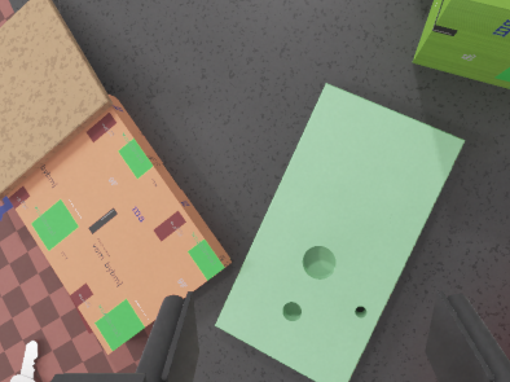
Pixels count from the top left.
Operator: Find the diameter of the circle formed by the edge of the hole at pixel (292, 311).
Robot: About 0.4 inches.
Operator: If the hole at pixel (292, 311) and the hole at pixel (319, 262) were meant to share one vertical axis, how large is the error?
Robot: About 1.0 inches.
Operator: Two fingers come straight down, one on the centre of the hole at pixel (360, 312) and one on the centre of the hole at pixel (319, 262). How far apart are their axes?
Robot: About 1.1 inches.
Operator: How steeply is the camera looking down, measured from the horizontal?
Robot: About 78°.
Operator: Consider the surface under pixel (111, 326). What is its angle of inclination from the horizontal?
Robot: About 0°.
